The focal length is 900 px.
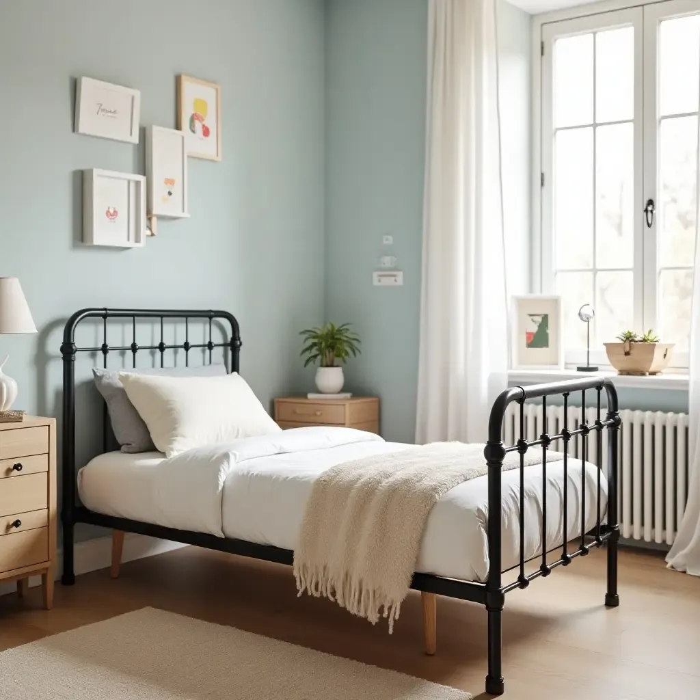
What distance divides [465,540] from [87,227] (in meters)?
2.09

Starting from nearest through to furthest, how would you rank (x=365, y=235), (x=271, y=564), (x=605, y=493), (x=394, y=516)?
1. (x=394, y=516)
2. (x=605, y=493)
3. (x=271, y=564)
4. (x=365, y=235)

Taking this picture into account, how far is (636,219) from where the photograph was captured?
4.35 metres

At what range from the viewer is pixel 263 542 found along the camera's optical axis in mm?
3062

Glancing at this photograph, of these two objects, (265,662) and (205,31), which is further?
(205,31)

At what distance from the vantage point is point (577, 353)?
4.54m

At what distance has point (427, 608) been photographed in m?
2.77

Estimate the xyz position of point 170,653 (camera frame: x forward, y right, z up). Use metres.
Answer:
(2.82, -0.56, -0.95)

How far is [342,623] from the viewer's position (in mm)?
3117

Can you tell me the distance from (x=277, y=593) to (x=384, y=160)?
239 centimetres

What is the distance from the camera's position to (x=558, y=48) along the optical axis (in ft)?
15.2

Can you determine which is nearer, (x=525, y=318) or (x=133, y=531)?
(x=133, y=531)

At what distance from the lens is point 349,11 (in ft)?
16.1

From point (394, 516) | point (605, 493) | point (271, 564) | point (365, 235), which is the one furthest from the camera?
point (365, 235)

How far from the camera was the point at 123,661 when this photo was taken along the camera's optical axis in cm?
275

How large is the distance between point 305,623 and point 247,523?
1.32 feet

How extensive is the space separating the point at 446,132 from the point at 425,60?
0.46 meters

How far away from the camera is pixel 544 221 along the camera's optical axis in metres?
4.68

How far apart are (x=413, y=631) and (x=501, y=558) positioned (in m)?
0.59

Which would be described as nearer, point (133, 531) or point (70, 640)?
point (70, 640)

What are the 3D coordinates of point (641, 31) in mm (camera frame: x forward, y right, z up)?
(4332, 1397, 1528)

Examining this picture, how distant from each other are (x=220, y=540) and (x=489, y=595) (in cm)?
106

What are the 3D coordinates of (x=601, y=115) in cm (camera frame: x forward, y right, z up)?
(449, 125, 117)
